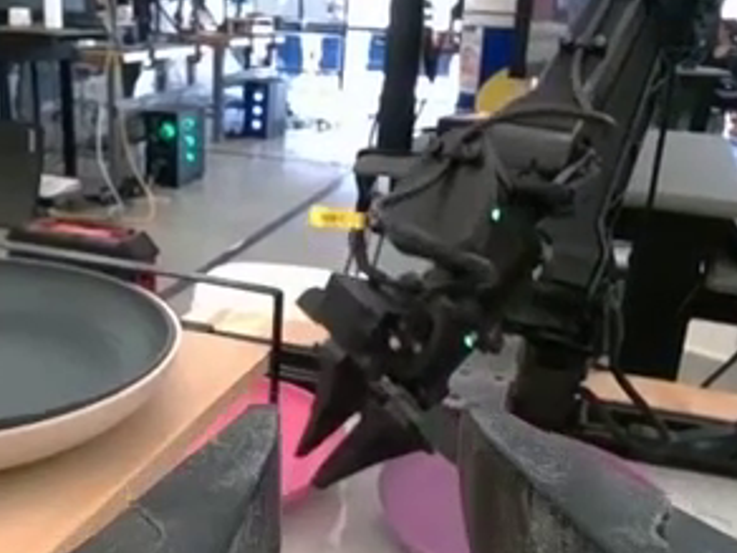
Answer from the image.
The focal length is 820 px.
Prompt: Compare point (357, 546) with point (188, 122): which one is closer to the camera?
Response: Point (357, 546)

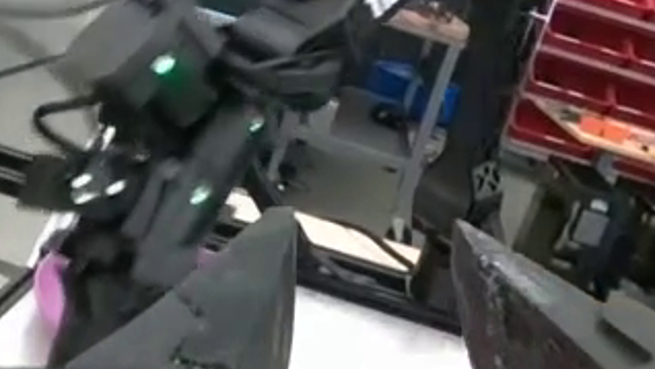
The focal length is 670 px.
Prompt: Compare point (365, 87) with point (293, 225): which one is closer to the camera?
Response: Point (293, 225)

